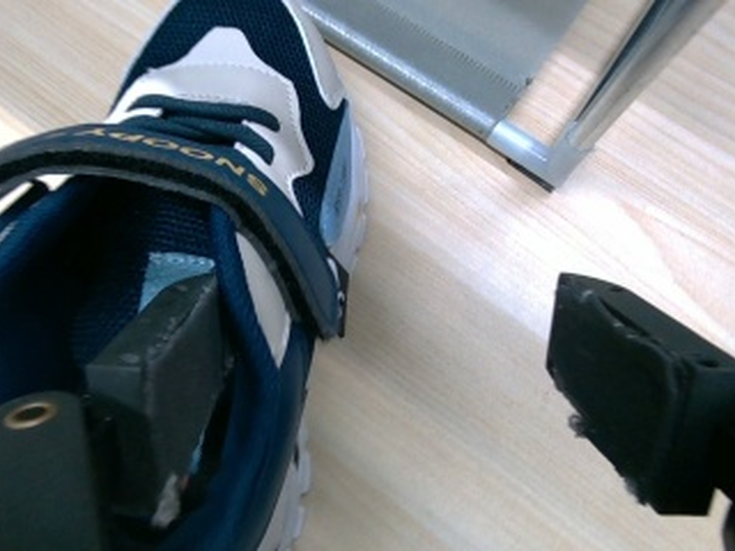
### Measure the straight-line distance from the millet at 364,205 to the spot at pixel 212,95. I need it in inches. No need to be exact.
not found

### Find the strap and give the pixel.
159,173

